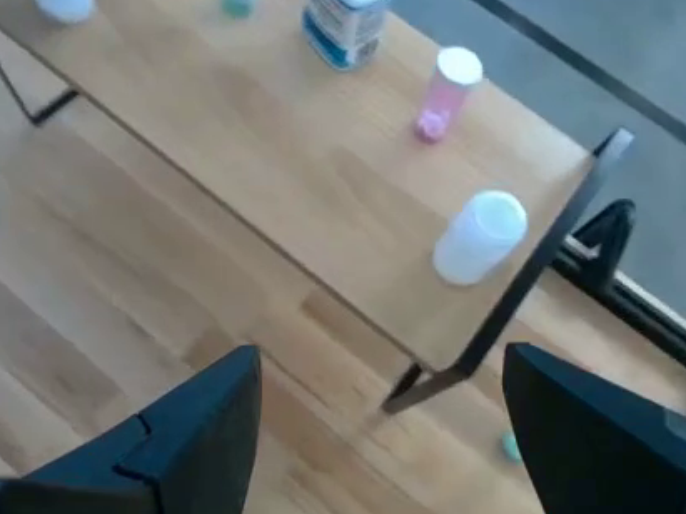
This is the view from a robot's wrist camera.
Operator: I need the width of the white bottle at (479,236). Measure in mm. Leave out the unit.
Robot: 33
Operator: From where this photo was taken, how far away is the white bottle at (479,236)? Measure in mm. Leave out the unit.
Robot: 266
